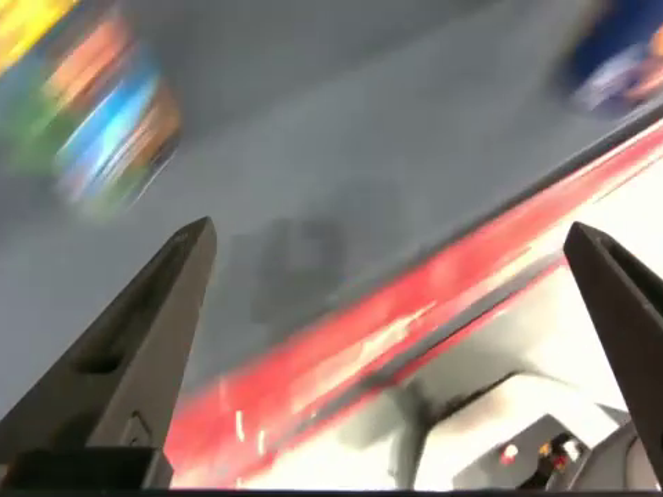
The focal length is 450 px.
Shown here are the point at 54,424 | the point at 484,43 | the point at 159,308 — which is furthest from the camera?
the point at 484,43

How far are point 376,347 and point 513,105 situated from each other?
7.36 inches

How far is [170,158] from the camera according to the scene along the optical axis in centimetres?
29.5

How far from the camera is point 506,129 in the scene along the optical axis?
0.294m

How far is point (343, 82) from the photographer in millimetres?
313

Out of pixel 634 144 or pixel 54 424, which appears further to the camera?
pixel 634 144

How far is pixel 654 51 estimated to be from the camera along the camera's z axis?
246mm

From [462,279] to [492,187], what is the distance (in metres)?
0.061

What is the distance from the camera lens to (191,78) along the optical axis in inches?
12.56

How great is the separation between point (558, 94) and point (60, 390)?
329 millimetres

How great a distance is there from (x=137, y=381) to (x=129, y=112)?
19.6 centimetres

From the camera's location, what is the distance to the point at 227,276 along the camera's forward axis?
0.265m

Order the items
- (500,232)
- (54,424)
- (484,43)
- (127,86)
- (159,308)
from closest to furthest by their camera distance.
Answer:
1. (54,424)
2. (159,308)
3. (127,86)
4. (500,232)
5. (484,43)

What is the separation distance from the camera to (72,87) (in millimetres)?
211

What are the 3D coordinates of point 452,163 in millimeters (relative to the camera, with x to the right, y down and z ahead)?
(78, -54, 286)

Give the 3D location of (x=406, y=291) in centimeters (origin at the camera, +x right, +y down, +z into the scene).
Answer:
(4.4, 2.6, 26.2)

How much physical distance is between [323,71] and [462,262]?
16.4cm

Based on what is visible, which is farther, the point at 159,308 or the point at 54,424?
the point at 159,308

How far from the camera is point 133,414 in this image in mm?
81

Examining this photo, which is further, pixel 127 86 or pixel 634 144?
pixel 634 144

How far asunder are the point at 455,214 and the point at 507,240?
4.0cm

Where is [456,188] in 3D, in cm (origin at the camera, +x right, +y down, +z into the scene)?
(7.9, -3.7, 27.9)

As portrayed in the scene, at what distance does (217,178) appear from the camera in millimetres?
289
